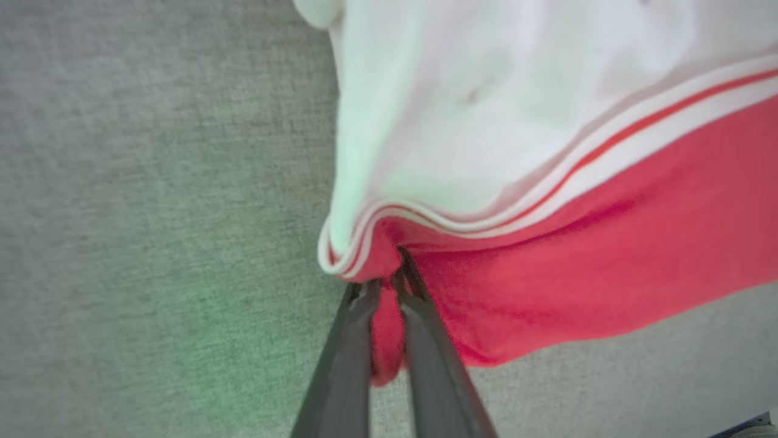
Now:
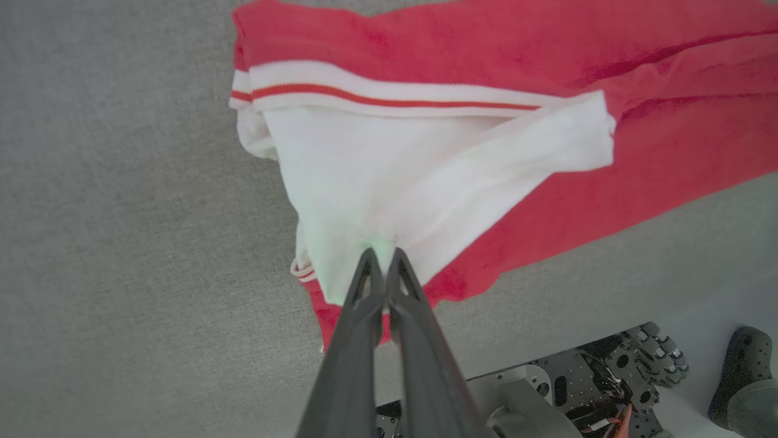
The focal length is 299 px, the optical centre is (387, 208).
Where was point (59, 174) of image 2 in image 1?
out of view
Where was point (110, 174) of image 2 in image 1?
[61, 233]
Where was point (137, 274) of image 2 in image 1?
[115, 394]
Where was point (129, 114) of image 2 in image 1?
[96, 124]
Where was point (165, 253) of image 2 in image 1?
[163, 369]
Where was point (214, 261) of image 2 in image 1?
[246, 384]
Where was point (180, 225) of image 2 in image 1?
[191, 329]
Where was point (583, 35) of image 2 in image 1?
out of view
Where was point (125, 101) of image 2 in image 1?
[88, 99]
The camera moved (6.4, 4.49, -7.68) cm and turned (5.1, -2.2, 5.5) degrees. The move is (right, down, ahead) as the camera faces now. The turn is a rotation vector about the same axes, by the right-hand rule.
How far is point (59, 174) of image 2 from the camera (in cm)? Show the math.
Match in image 1: out of view, so can't triangulate
Depth by eye ≈ 16.5 cm
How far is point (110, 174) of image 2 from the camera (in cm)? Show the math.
Match in image 1: (61, 233)
Lens distortion: too large to triangulate
Depth by eye ≈ 16.6 cm
